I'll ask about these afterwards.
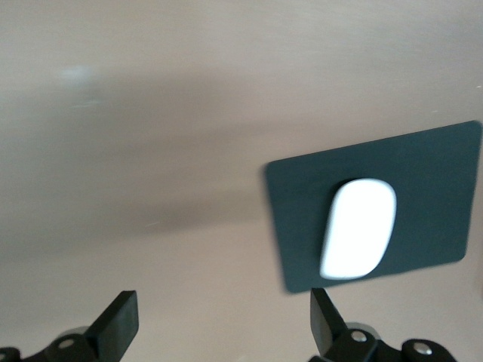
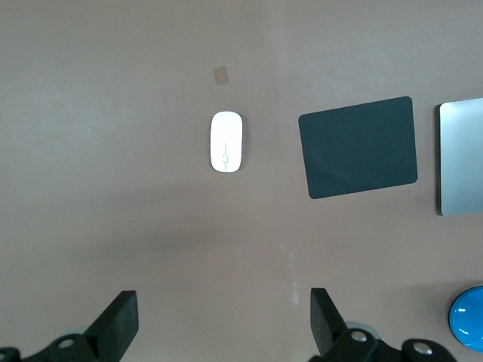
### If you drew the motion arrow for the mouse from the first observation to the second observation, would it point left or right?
Left.

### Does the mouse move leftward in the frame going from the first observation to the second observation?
Yes.

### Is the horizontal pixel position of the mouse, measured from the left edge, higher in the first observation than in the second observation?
Yes.

